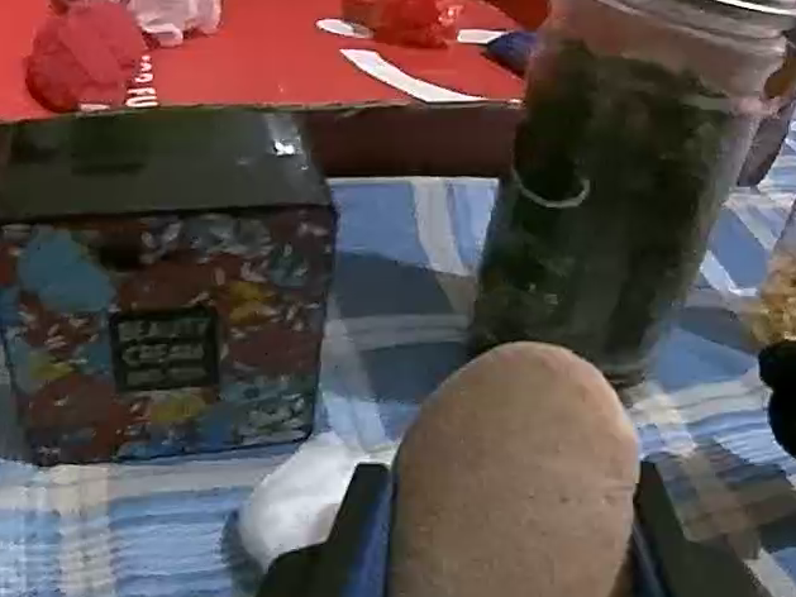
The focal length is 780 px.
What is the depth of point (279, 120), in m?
0.163
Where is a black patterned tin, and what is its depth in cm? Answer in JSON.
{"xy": [161, 282], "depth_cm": 13.6}
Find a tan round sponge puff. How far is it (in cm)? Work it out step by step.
Pixel: (509, 510)
Opposite edges: (393, 509), (633, 524)
Apparent size = sqrt((633 - 393)^2 + (524 - 509)^2) = 240 px
Actual size ≈ 3.4 cm
Depth = focal length * actual size / apparent size = 780 * 3.4 / 240 = 11.1 cm
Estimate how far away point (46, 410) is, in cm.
14.1
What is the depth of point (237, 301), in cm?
14.6
